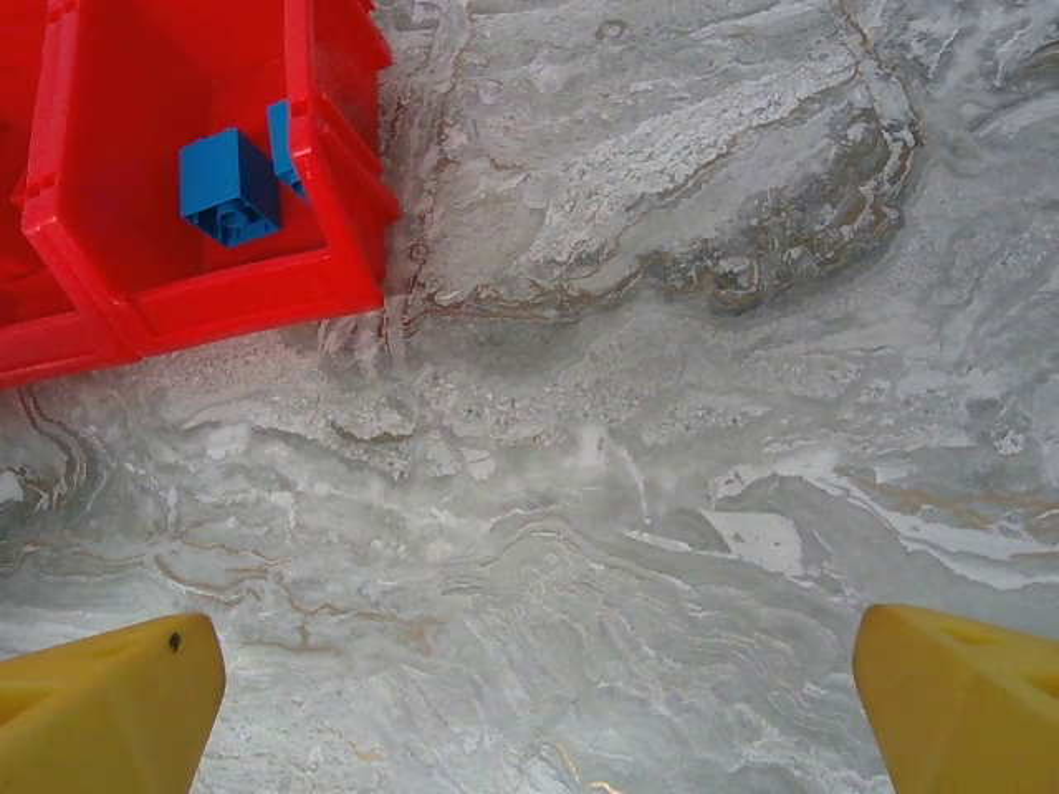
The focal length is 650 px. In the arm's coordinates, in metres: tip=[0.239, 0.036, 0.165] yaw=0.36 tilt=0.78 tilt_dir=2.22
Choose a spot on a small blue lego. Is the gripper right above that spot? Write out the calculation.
Small blue lego: at (229, 186)
Spot straight below the gripper: (653, 611)
Error right in the image ~ -0.171 m
Error up in the image ~ 0.184 m
Image right, in the arm's axes = (cos(yaw), sin(yaw)) = (cos(0.36), sin(0.36)) = (0.936, 0.352)
Image up, in the arm's axes = (-sin(yaw), cos(yaw)) = (-0.352, 0.936)
Move = error right * image right + error up * image up = -0.171 * (0.936, 0.352) + 0.184 * (-0.352, 0.936) = (-0.225, 0.112) m
Target = tip + move = (0.239, 0.036) + (-0.225, 0.112) = (0.014, 0.148) m
Distance to move = sqrt((-0.225)**2 + 0.112**2) = 0.251 m
Lined up (within 0.02 m)? 0.251 >= 0.02, so no
